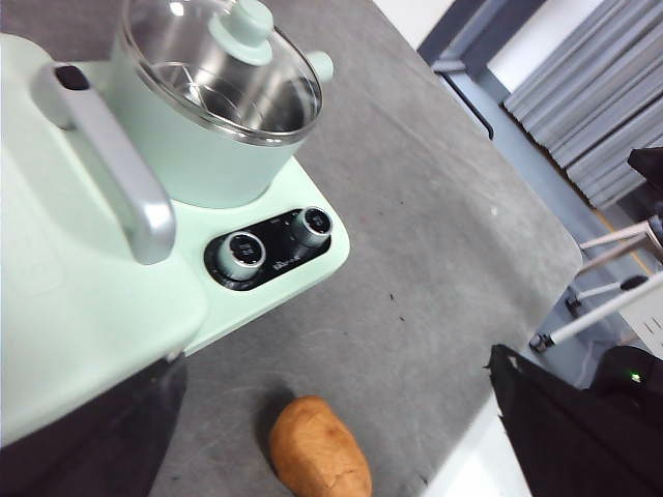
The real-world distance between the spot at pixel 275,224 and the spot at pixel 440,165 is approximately 42.4 cm.
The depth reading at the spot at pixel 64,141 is 30.6 cm.
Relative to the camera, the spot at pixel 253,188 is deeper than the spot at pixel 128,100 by 6.7 cm.
